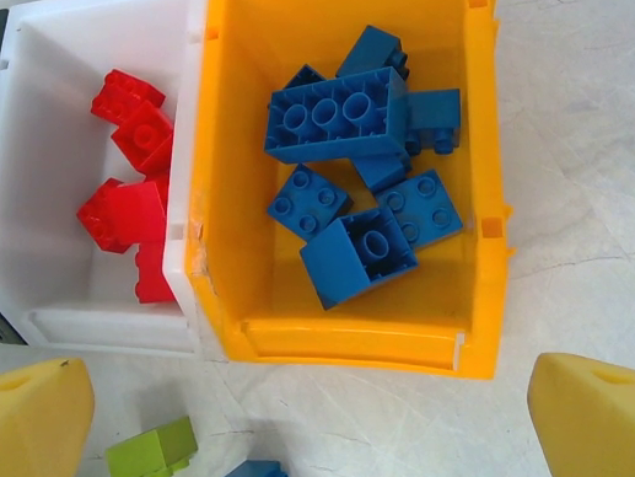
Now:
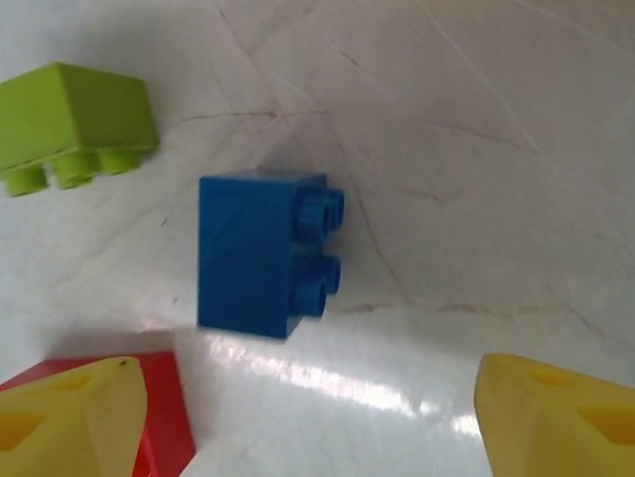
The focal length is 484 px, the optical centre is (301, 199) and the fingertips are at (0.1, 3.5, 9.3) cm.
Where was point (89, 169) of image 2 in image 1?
[168, 476]
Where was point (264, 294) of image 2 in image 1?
out of view
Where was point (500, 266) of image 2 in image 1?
out of view
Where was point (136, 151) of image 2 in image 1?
[188, 457]
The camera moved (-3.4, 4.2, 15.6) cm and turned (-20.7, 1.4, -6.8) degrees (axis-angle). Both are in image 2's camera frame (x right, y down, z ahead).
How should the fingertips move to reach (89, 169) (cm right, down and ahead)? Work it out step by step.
Match in image 1: (168, 476)
Lens distortion: small
Without the rotation = (168, 476) rotated by (20.7, -1.4, 6.8) degrees = (153, 262)
Parallax in y = 262 − 169 = 93 px
Pixels from centre = 262 − 199 = 63 px
Depth = (focal length × move down − pixels from centre × move ahead) / parallax = (484 × 4.2 − 63 × 15.6) / 93 = (2032.8 − 982.8) / 93 = 1050 / 93 = 11.3 cm
Right of the camera = (x − centre x) × depth / focal length = (89 − 301) × 11.3 / 484 = -4.9 cm
Down from the camera = (y − centre y) × depth / focal length = (169 − 199) × 11.3 / 484 = -0.7 cm
Offset = (right, down, depth) − fingertips = (-4.9, -0.7, 11.3) − (0.1, 3.5, 9.3) = (-5.0, -4.2, 2.0) cm
Between the fingers? no
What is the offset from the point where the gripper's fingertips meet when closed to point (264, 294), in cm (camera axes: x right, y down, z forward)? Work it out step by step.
Match in image 1: out of view, so can't triangulate
Depth by eye ≈ 9.5 cm
Right of the camera = (x − centre x) × depth / focal length = (264 − 301) × 9.5 / 484 = -0.7 cm
Down from the camera = (y − centre y) × depth / focal length = (294 − 199) × 9.5 / 484 = 1.9 cm
Offset = (right, down, depth) − fingertips = (-0.7, 1.9, 9.5) − (0.1, 3.5, 9.3) = (-0.8, -1.6, 0.2) cm
Between the fingers? maybe
